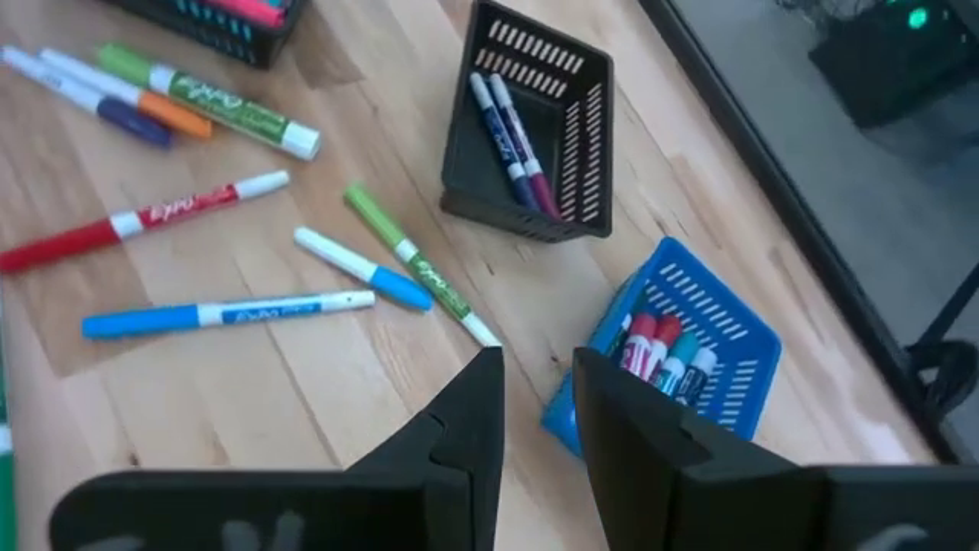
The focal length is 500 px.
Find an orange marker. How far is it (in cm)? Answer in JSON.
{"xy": [150, 104], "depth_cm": 26.8}
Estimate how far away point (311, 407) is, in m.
0.262
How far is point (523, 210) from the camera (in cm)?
29.7
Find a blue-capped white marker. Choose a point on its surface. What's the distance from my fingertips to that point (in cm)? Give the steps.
Where the fingertips would meet: at (540, 364), depth ≈ 10.9 cm
Blue-capped white marker: at (392, 283), depth ≈ 29.1 cm
Ahead = object depth − fingertip depth = 29.1 − 10.9 = 18.2 cm
Right of the fingertips ≈ -6.9 cm
Down from the fingertips ≈ -1.6 cm
Distance = √(ahead² + right² + down²) = √(18.2² + (-6.9)² + (-1.6)²) = 19.5 cm
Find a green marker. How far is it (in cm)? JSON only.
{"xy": [236, 112], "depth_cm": 28.1}
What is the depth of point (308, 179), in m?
0.302
